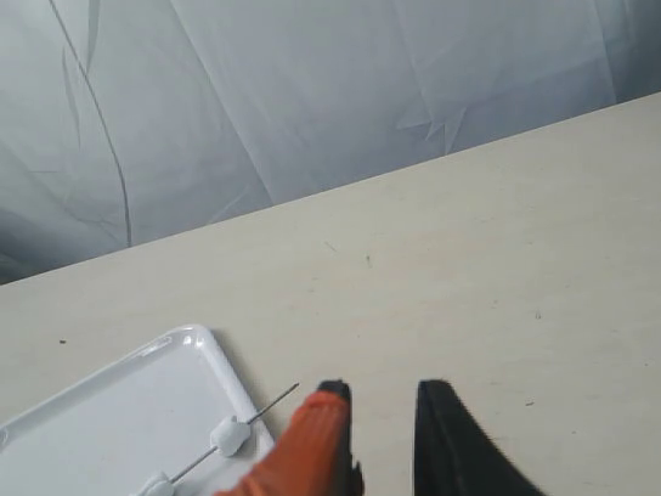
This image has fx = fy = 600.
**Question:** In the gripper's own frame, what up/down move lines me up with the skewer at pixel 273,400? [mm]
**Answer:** 164 mm down

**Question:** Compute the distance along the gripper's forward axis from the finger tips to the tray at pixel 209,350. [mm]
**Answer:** Approximately 324 mm

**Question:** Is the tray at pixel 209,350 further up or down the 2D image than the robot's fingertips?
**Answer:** Up

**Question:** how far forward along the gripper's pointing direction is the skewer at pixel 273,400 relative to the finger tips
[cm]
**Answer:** Approximately 25.8 cm

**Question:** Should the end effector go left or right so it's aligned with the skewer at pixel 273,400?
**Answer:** Left

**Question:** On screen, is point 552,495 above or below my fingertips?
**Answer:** Below

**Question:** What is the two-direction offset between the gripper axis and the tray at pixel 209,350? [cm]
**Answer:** 13.7 cm to the left and 16.0 cm down

